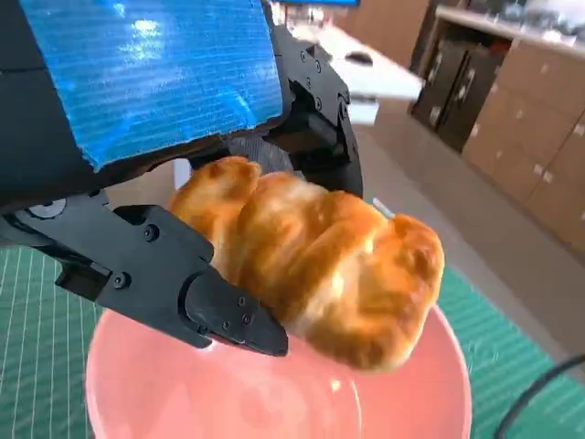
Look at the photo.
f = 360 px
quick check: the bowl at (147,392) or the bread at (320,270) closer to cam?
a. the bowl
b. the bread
b. the bread
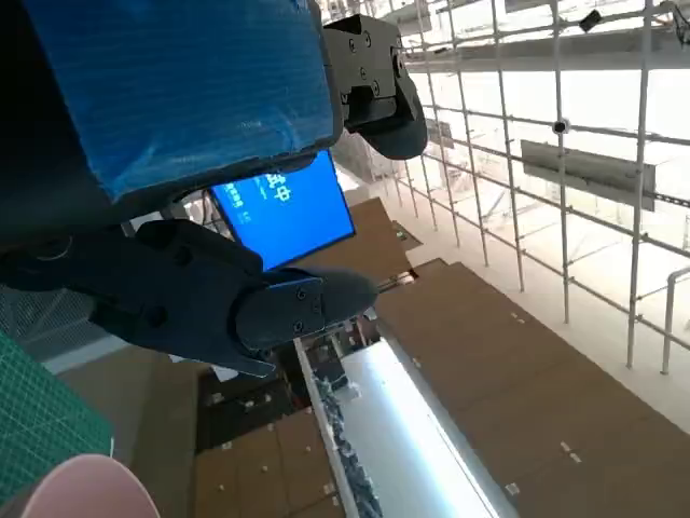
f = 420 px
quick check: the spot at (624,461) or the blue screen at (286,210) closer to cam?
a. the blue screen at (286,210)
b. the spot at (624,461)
a. the blue screen at (286,210)
